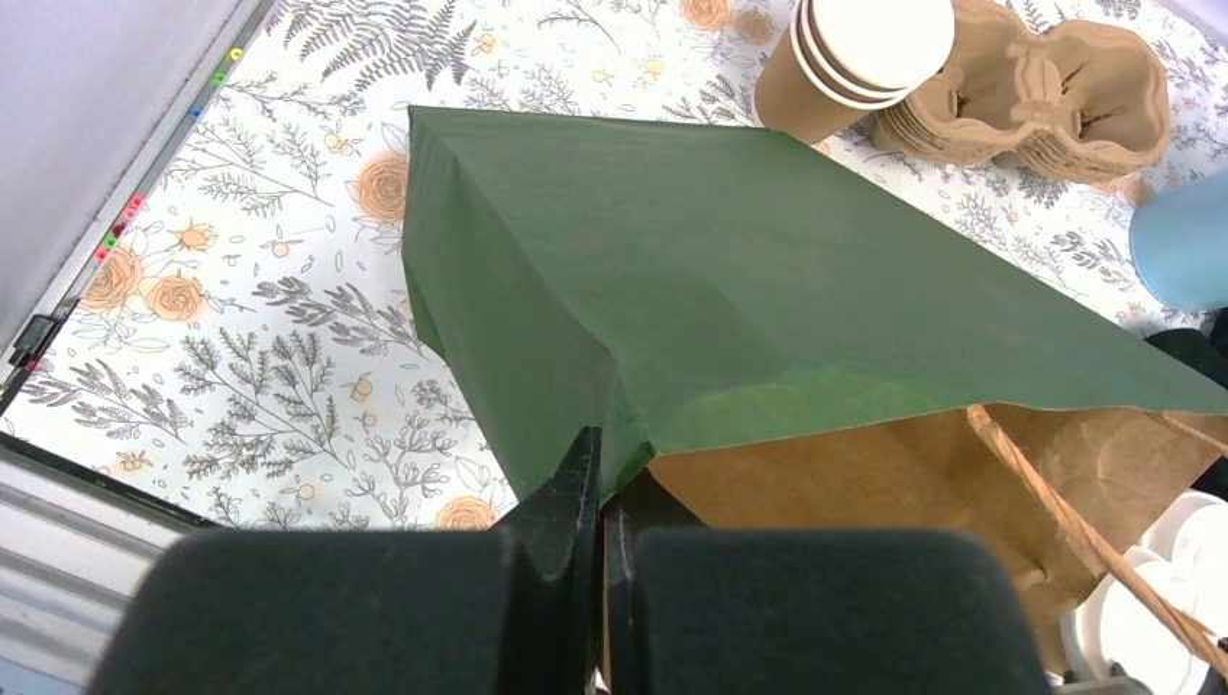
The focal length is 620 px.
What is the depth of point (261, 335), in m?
0.374
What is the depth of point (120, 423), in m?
0.354
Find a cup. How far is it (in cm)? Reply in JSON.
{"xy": [1179, 232], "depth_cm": 48.1}
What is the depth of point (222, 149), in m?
0.381
